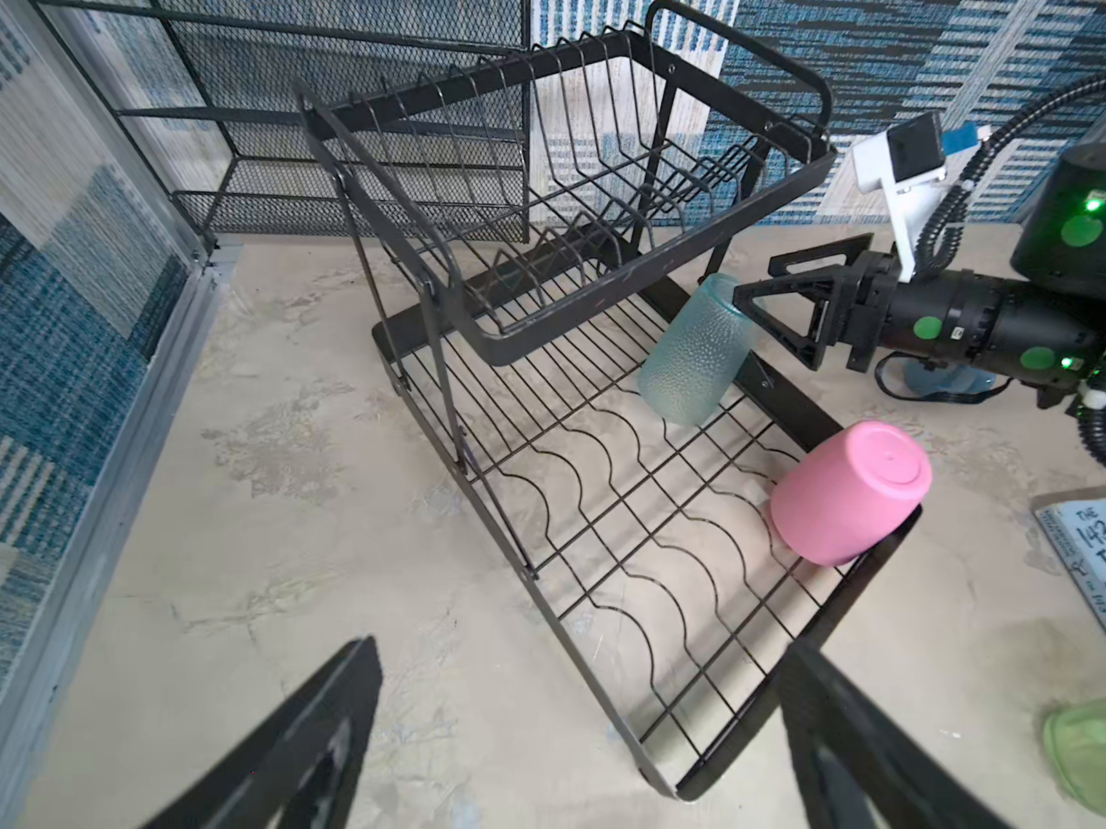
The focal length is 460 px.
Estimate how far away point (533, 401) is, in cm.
45.4
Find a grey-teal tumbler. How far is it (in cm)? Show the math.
Position in the image: (688, 372)
Opposite edges: (668, 328), (736, 372)
Apparent size = sqrt((736 - 668)**2 + (372 - 328)**2) = 81 px
Real size ~ 7.0 cm
Distance from the camera = focal length * real size / apparent size = 460 * 7.0 / 81 = 39.8 cm
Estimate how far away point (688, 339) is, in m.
0.41
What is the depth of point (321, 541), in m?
0.38
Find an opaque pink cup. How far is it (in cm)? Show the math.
Position in the image: (858, 485)
Opposite edges: (788, 543), (914, 440)
Apparent size = sqrt((914 - 788)**2 + (543 - 440)**2) = 163 px
Real size ~ 11.7 cm
Distance from the camera = focal length * real size / apparent size = 460 * 11.7 / 163 = 33.0 cm
